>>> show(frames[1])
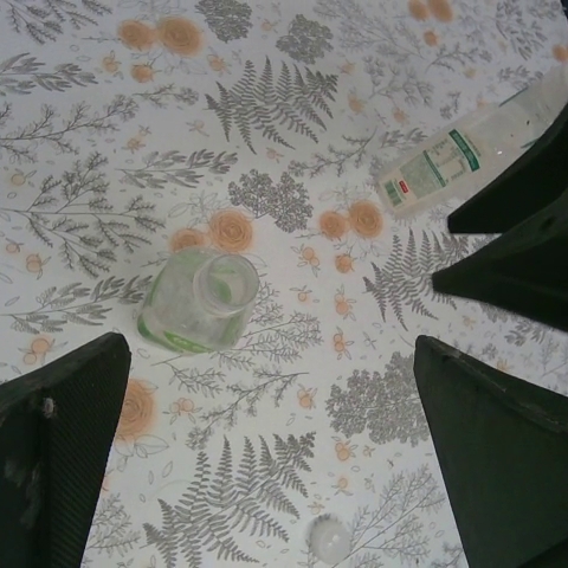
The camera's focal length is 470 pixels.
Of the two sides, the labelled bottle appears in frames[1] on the right.
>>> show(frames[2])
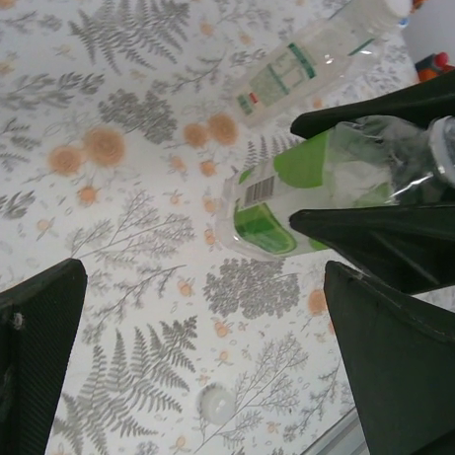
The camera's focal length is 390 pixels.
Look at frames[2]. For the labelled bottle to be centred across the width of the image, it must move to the left.
